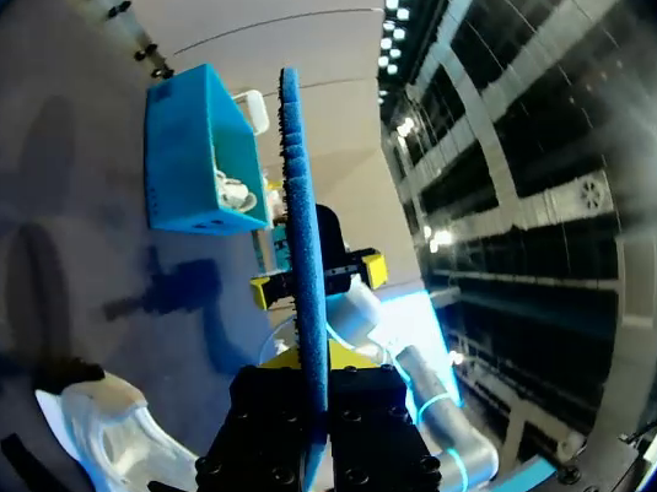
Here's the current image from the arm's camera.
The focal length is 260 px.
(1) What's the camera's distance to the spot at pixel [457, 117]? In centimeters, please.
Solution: 419.9 cm
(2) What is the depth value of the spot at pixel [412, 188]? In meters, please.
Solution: 6.160 m
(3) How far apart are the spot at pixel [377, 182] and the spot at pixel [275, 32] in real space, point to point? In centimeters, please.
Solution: 178.0 cm
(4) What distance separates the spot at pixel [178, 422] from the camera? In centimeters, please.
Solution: 29.4 cm
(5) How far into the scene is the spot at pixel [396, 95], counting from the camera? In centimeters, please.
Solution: 536.4 cm
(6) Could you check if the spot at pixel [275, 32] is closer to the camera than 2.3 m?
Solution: Yes
